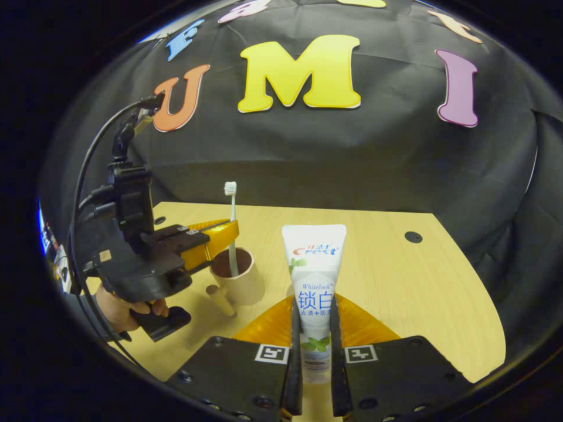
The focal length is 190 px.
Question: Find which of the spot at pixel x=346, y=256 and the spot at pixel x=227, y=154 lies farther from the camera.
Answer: spot at pixel x=227, y=154

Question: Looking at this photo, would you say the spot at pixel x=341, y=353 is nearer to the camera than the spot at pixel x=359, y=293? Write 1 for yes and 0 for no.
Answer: 1

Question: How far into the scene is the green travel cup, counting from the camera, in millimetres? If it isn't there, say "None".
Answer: None

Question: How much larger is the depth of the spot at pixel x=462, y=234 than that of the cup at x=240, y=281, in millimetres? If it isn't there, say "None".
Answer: 197

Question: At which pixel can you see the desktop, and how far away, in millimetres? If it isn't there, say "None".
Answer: x=410, y=281, 325 mm

